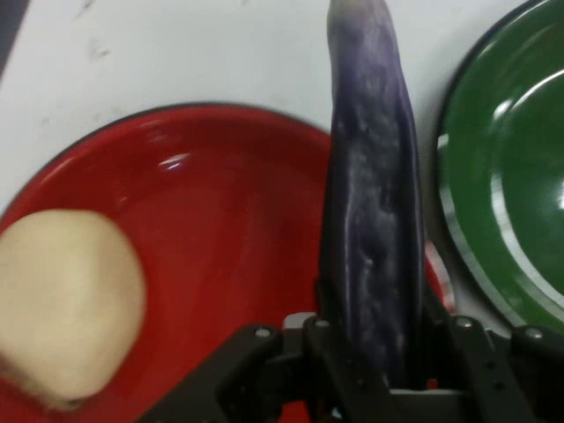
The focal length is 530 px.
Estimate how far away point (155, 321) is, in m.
0.29
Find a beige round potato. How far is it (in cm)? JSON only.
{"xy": [73, 285], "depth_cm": 23.8}
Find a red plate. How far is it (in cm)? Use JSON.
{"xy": [212, 189], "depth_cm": 30.2}
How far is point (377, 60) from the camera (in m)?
0.17
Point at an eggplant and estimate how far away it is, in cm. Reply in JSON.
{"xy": [373, 247], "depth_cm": 15.9}
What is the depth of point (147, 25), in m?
0.34
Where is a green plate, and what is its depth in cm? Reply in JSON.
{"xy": [500, 156], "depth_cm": 27.8}
